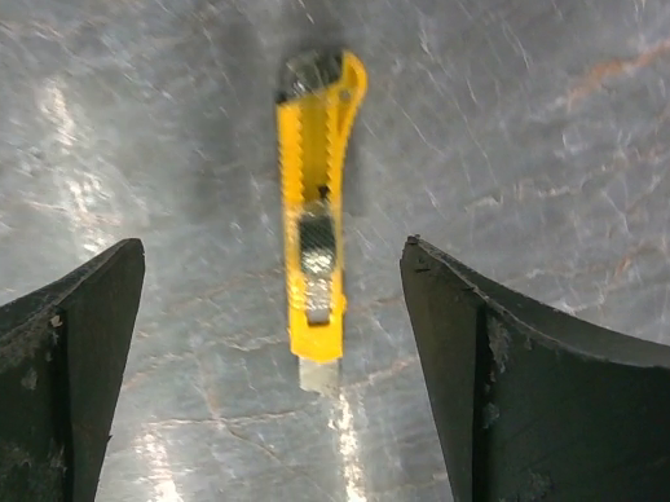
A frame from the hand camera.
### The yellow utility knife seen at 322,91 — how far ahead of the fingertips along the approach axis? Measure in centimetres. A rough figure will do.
7 centimetres

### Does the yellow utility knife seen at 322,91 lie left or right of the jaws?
right

